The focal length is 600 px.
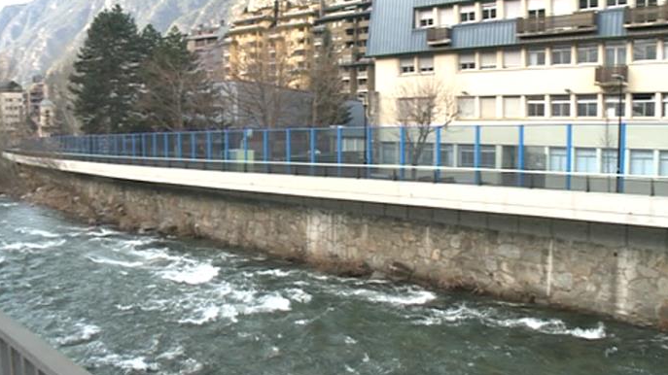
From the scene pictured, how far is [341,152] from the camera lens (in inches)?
647

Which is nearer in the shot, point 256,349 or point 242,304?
point 256,349

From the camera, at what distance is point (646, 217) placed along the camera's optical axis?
10548 millimetres

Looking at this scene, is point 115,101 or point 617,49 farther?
point 115,101

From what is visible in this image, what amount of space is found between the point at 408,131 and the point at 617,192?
18.4 feet

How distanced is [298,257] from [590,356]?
9.01 meters

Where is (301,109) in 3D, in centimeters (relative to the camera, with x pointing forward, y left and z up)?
(3213, 172, 418)

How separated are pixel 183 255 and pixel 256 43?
25.4m

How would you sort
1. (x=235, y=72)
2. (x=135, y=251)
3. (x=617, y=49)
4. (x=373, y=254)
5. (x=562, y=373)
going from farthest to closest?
(x=235, y=72) → (x=617, y=49) → (x=135, y=251) → (x=373, y=254) → (x=562, y=373)

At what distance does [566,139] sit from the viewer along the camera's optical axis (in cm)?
1249

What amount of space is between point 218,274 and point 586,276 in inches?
345

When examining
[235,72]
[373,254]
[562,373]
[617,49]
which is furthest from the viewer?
[235,72]

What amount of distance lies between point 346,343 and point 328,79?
25.3 meters

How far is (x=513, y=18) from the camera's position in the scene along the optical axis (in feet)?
90.5

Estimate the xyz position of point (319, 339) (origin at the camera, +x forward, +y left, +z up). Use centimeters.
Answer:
(1061, 26, -268)

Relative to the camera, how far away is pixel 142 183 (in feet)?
81.4

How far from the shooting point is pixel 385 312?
1210 cm

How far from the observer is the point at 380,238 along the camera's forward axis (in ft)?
50.0

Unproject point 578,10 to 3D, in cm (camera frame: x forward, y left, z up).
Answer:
(2598, -1057, 769)

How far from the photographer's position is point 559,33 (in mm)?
26153

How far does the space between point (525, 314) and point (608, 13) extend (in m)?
18.2

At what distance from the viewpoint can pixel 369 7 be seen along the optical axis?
6938 cm

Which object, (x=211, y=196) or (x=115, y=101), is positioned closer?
(x=211, y=196)
